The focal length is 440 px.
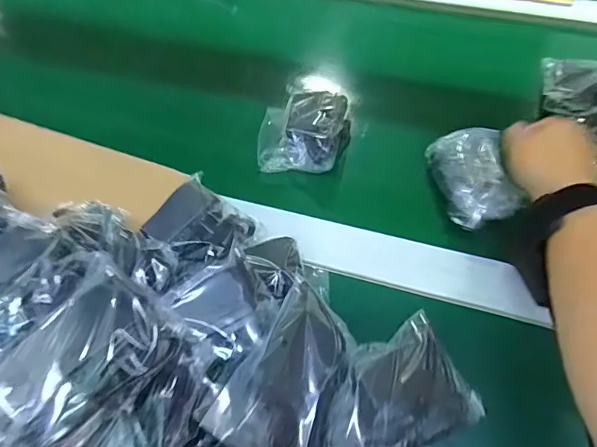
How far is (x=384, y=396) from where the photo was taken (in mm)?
302

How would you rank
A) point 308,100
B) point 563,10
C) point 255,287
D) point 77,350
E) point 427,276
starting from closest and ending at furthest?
point 77,350, point 255,287, point 427,276, point 308,100, point 563,10

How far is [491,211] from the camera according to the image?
40.5 centimetres

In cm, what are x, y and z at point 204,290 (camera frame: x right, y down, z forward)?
(-7.0, 5.0, 33.1)

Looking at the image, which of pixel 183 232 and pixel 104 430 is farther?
pixel 183 232

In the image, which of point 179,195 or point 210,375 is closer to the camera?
point 210,375

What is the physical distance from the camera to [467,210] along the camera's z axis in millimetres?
416

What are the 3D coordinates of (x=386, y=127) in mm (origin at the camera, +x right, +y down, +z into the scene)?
(125, -137, 627)

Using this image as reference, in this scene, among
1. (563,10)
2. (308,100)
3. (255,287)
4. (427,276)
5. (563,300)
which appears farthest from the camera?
(563,10)

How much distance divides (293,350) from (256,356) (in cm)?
2.6

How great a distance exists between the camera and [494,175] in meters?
0.419

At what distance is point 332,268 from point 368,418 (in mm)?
141

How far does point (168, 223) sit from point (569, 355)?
0.326 m

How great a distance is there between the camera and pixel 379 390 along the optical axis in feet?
0.998

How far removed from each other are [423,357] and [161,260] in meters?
0.222

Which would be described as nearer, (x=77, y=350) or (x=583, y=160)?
(x=77, y=350)

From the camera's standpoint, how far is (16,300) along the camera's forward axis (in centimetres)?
26.8

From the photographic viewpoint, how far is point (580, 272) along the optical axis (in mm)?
287

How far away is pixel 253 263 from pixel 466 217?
205mm

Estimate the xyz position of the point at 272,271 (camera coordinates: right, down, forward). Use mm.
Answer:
(-21, 40, 364)

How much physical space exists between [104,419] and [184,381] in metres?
0.050

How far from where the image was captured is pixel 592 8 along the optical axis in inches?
23.89

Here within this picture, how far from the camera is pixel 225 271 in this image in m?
0.342
